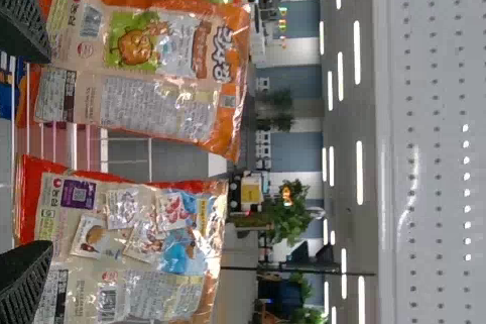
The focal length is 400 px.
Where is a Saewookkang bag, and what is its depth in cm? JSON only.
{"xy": [138, 247], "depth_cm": 38.6}
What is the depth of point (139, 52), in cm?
38.0
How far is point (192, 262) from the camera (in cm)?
40.9
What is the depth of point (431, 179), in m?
0.394
